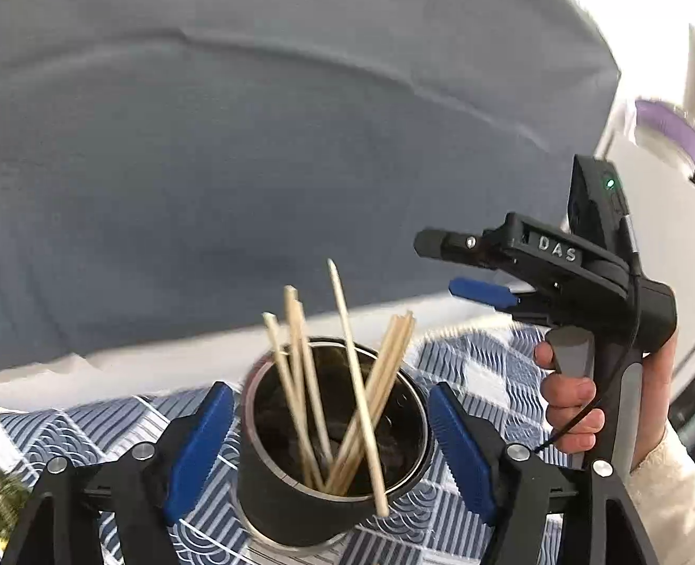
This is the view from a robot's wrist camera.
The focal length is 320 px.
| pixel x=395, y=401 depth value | 7.4 inches. |
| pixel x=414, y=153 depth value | 12.8 inches. |
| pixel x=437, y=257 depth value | 7.5 inches. |
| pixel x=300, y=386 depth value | 7.0 inches. |
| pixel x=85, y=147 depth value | 6.5 inches. |
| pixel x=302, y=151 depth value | 10.5 inches. |
